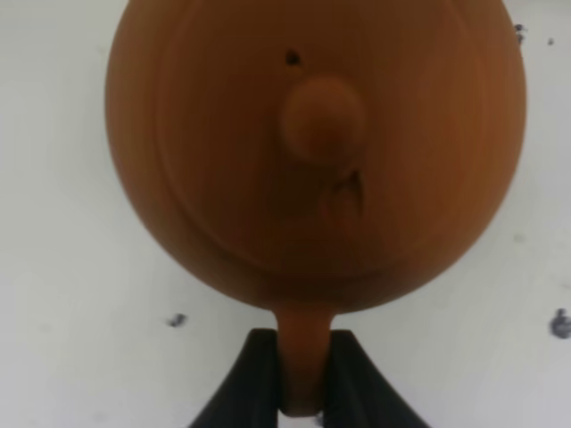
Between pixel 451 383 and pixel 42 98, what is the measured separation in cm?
24.5

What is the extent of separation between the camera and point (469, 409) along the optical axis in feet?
0.671

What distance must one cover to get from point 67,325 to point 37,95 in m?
0.123

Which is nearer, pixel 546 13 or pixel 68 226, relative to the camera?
pixel 546 13

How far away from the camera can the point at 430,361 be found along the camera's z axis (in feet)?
0.698

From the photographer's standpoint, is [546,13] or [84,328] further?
[84,328]

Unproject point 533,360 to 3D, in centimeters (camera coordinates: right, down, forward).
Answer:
(9.0, 5.5, 19.9)

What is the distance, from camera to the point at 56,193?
0.946ft

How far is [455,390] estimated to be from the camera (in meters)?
0.207

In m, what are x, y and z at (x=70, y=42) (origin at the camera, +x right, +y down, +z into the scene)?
(-0.112, -0.088, 0.287)

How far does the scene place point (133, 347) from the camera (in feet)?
0.872

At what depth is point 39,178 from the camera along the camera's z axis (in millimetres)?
292

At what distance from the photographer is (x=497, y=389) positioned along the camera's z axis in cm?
20.1

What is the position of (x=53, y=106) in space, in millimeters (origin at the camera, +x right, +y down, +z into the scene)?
(-122, -55, 289)

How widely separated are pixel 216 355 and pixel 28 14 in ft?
0.692

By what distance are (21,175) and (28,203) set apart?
16mm

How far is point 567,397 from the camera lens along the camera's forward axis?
193mm

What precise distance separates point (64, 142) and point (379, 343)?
190mm

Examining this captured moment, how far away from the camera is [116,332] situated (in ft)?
0.886

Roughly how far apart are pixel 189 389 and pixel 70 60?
17.8 centimetres
